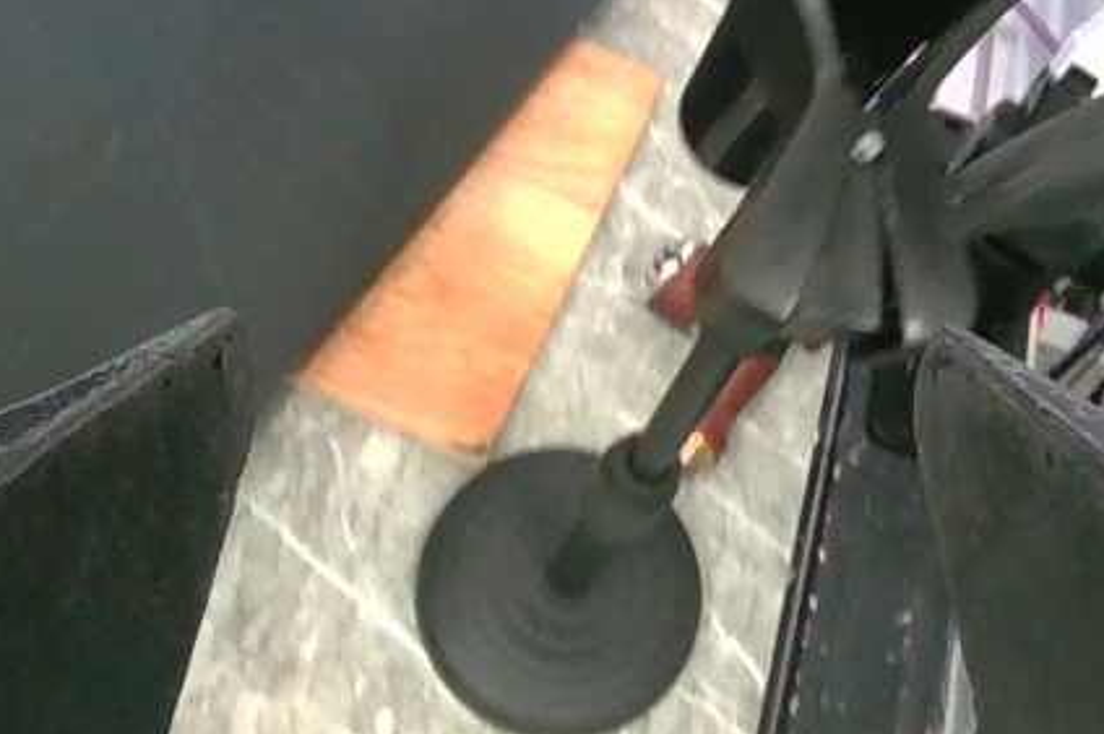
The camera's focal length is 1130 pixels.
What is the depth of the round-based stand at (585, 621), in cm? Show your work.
Physical size ≈ 10.8 cm
Edges: (440, 514), (671, 684)
Size in the image = √((671 − 440)² + (684 − 514)²) = 287 px
Depth = focal length × physical size ÷ size in the image = 1130 × 10.8 ÷ 287 = 42.5 cm
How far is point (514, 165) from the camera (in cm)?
52.1
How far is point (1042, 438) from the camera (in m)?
0.10
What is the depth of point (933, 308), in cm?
17.4
